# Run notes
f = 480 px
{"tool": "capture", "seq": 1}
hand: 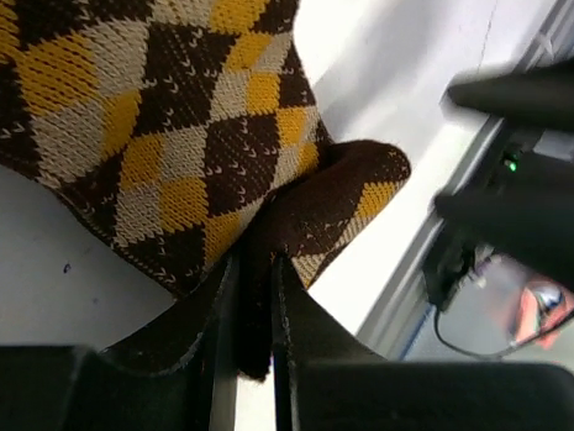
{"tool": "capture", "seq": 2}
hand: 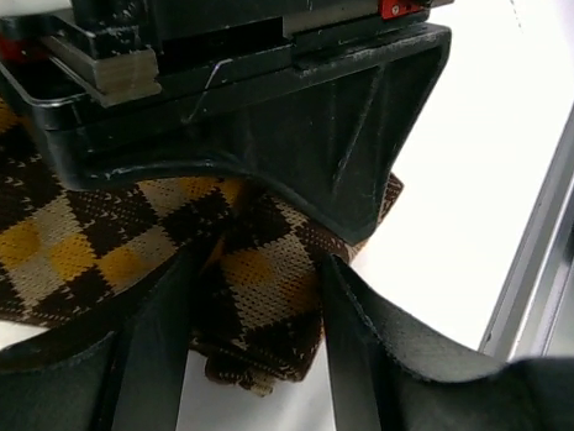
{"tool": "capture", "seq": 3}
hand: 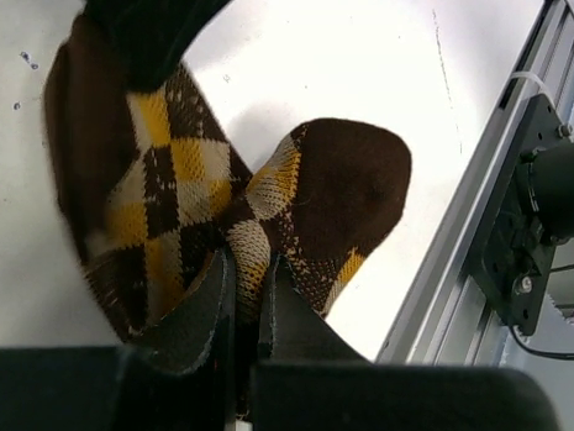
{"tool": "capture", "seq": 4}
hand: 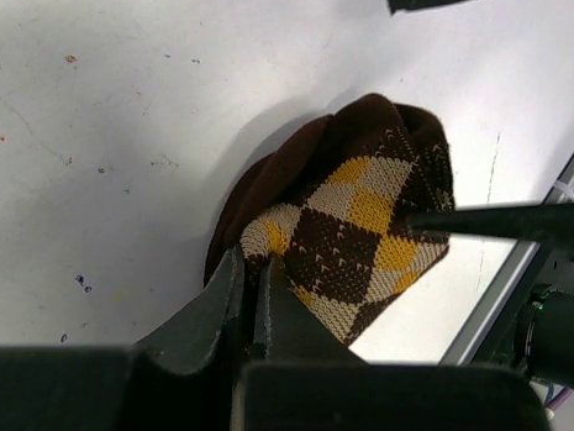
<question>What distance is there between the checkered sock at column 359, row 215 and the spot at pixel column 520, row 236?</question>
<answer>4.8 cm</answer>
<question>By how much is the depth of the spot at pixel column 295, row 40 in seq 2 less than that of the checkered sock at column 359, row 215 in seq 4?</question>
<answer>5.2 cm</answer>
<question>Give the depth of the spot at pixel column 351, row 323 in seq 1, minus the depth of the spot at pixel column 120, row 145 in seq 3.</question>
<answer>11.2 cm</answer>
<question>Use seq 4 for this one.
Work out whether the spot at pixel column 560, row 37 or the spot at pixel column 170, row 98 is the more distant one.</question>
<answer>the spot at pixel column 560, row 37</answer>
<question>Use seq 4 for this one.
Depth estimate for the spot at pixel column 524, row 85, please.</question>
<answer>33.1 cm</answer>
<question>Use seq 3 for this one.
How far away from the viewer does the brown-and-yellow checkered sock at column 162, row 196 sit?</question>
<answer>14.9 cm</answer>
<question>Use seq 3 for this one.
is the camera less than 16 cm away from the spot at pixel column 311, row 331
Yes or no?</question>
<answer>yes</answer>
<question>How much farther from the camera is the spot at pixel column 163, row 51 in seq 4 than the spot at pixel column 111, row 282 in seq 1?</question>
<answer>2.8 cm</answer>
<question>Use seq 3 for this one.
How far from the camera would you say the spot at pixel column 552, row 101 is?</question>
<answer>41.4 cm</answer>
